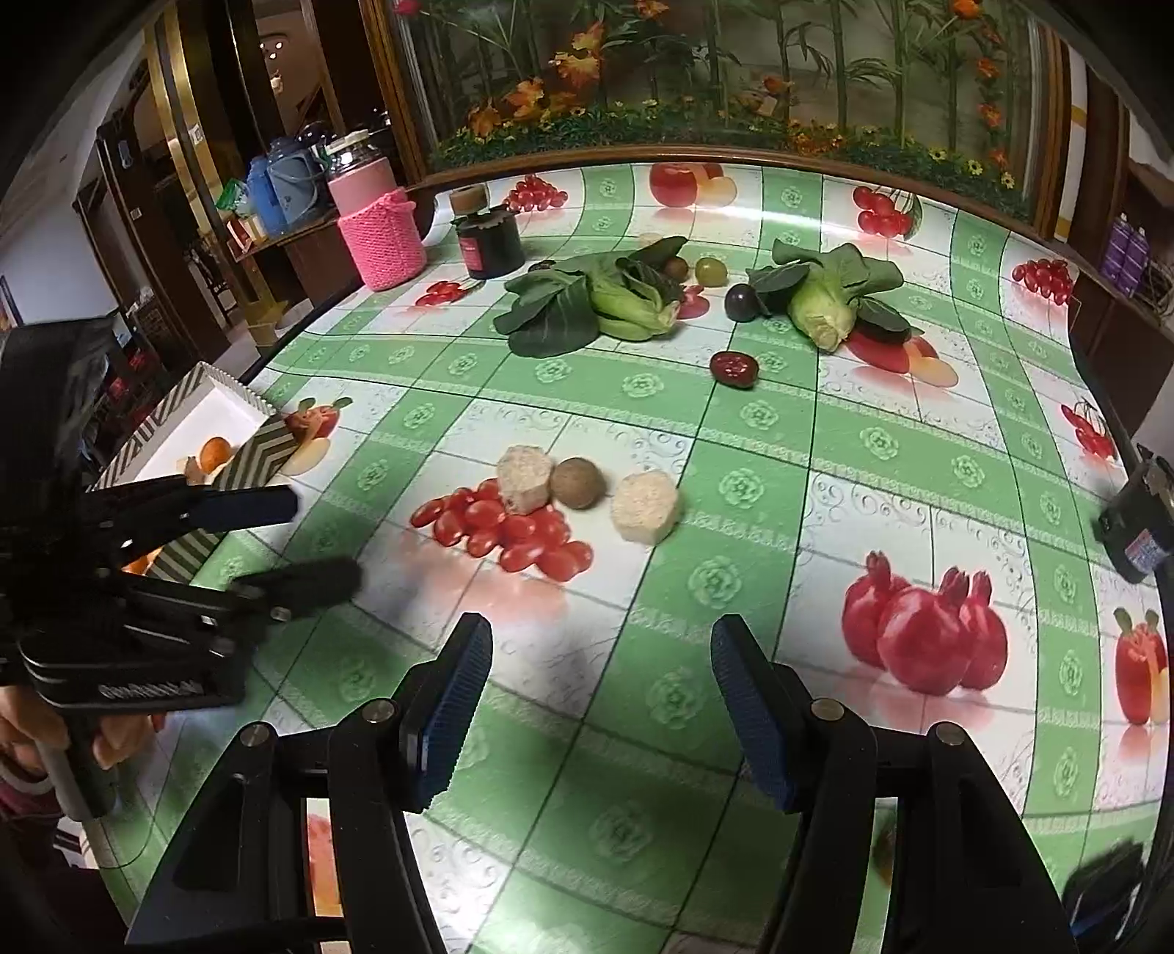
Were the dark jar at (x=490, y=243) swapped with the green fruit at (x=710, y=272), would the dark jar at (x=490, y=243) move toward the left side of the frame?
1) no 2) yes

1)

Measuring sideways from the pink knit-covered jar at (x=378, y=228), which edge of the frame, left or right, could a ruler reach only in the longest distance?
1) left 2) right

2)

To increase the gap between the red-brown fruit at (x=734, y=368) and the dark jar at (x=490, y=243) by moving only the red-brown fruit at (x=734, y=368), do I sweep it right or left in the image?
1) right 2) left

1)

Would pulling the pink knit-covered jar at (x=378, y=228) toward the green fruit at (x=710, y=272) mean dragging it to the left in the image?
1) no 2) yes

1)

